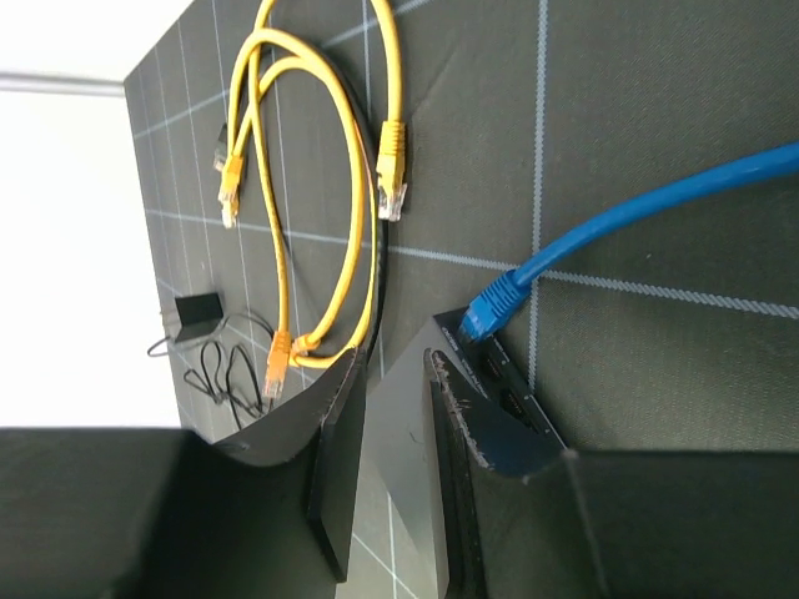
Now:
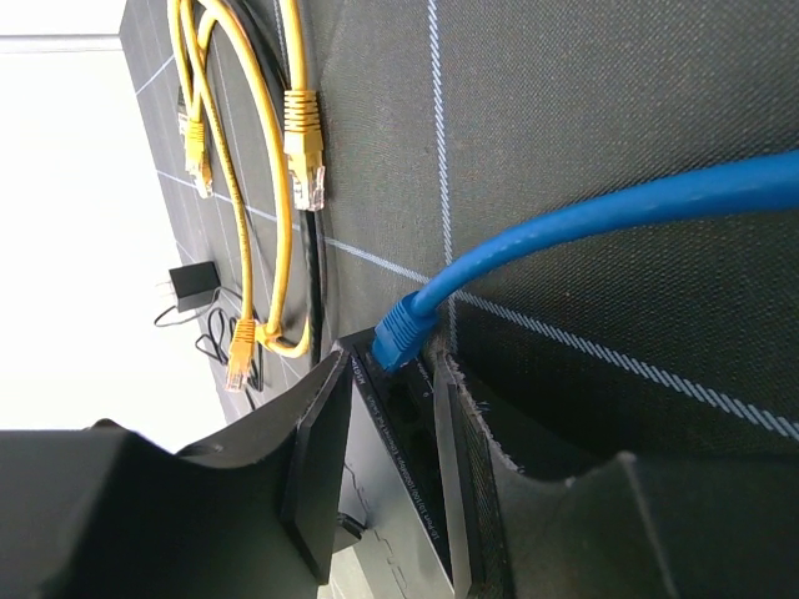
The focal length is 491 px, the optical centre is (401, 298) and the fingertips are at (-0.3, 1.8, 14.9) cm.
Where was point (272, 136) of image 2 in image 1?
[357, 161]
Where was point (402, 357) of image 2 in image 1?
[494, 323]
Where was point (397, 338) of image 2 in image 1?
[495, 307]
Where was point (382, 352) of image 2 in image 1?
[471, 325]
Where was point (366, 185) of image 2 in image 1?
[451, 197]
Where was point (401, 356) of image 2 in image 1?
[493, 324]
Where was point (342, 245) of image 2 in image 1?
[412, 250]
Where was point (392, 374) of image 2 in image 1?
[478, 344]
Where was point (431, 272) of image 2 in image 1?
[515, 260]
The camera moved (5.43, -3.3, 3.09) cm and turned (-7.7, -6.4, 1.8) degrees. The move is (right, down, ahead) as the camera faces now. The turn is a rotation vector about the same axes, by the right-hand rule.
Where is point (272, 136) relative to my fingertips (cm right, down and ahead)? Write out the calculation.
Match in image 1: (357, 161)
Lens distortion: small
Without the rotation = (357, 161) rotated by (7.7, 6.4, -1.8) degrees = (406, 88)
Parallax in x = 406 - 272 = 134 px
Pixels from centre = 406 - 401 = 5 px
Depth = (focal length × move right - pixels from centre × move ahead) / parallax = (491 × 5.43 - 5 × 3.09) / 134 = (2666.13 - 15.45) / 134 = 2650.68 / 134 = 19.8 cm
Right of the camera = (x - centre x) × depth / focal length = (272 - 401) × 19.8 / 491 = -5.2 cm
Down from the camera = (y - centre y) × depth / focal length = (136 - 298) × 19.8 / 491 = -6.5 cm
Offset = (right, down, depth) - fingertips = (-5.2, -6.5, 19.8) - (-0.3, 1.8, 14.9) = (-4.9, -8.3, 4.9) cm
Would closing now pinch that exact spot? no
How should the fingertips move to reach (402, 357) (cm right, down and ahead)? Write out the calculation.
Match in image 1: (494, 323)
Lens distortion: small
Without the rotation = (494, 323) rotated by (7.7, 6.4, -1.8) degrees = (552, 253)
Parallax in x = 552 - 402 = 150 px
Pixels from centre = 552 - 401 = 151 px
Depth = (focal length × move right - pixels from centre × move ahead) / parallax = (491 × 5.43 - 151 × 3.09) / 150 = (2666.13 - 466.59) / 150 = 2199.54 / 150 = 14.7 cm
Right of the camera = (x - centre x) × depth / focal length = (402 - 401) × 14.7 / 491 = 0.0 cm
Down from the camera = (y - centre y) × depth / focal length = (357 - 298) × 14.7 / 491 = 1.8 cm
Offset = (right, down, depth) - fingertips = (0.0, 1.8, 14.7) - (-0.3, 1.8, 14.9) = (0.3, 0.0, -0.2) cm
Would closing now pinch that exact spot? yes
